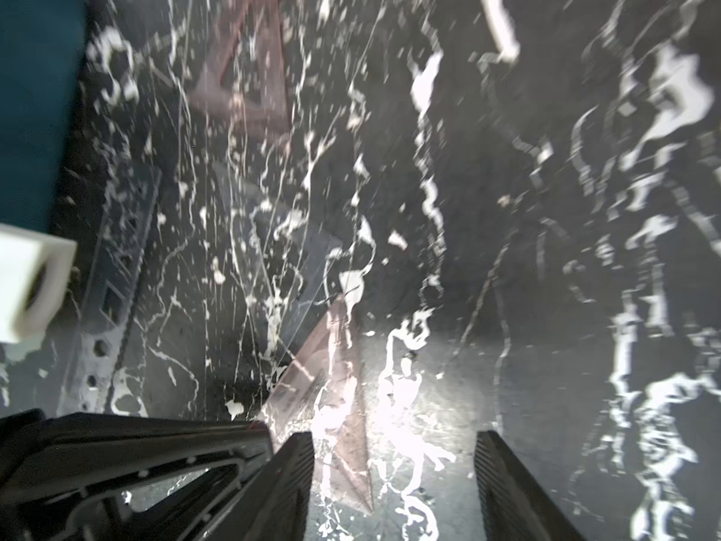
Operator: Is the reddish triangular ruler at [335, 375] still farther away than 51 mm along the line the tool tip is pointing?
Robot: Yes
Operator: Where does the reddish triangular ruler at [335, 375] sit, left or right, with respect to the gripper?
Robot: Left
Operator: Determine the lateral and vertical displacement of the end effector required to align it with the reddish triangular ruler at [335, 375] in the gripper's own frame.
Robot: 41 mm left, then 40 mm down
